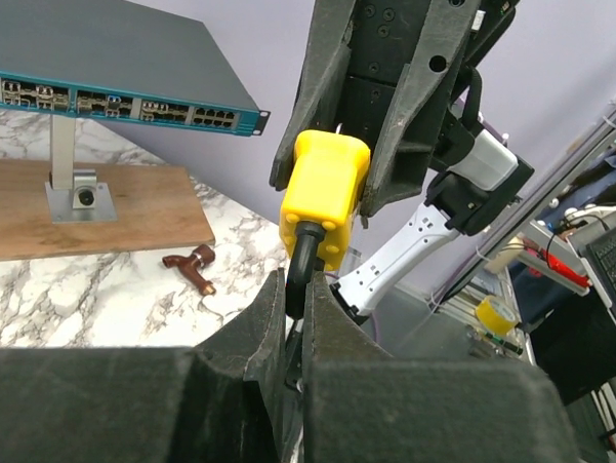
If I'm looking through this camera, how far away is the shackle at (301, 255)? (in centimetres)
13.5cm
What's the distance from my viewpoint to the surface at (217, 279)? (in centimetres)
74.2cm
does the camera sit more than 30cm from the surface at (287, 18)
yes
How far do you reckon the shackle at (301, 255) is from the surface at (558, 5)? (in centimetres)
70.8cm
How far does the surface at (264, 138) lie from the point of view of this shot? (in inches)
33.7in
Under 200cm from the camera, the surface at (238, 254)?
yes
